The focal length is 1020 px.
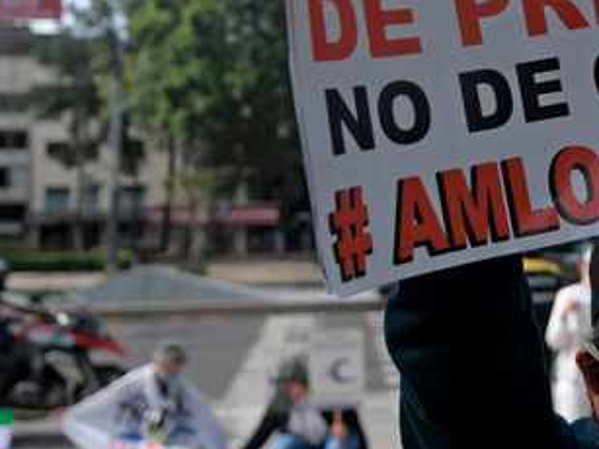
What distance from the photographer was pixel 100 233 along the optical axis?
2638 inches

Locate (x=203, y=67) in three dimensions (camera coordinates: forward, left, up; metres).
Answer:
(35.69, 3.21, 5.44)

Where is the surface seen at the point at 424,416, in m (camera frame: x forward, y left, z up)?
(1.22, -0.15, -0.23)

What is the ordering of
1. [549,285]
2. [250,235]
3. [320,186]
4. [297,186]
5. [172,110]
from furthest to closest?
[250,235]
[297,186]
[172,110]
[549,285]
[320,186]

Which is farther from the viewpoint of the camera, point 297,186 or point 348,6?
point 297,186

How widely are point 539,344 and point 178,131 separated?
1395 inches

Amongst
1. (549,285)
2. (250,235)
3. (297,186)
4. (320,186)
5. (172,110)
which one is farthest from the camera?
(250,235)

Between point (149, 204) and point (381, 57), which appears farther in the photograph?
point (149, 204)

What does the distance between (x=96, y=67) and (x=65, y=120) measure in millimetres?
14883

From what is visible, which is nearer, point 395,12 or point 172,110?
point 395,12

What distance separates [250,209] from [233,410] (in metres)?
51.3

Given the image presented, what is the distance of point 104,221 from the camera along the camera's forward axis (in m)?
65.9

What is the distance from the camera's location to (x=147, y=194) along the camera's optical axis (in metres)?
64.5

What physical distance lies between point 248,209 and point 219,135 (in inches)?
1023

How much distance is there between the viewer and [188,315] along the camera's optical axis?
22383mm

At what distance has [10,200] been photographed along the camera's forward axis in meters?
67.5

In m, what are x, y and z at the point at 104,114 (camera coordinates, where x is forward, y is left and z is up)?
(53.10, 9.57, 5.63)

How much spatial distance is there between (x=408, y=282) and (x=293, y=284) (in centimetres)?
3040

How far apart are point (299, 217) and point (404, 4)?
52.9 meters

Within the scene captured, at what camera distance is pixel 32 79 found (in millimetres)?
68129

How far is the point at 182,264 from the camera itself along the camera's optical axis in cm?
3959

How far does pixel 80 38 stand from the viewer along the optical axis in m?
54.9

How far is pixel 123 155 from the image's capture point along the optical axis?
56.7m
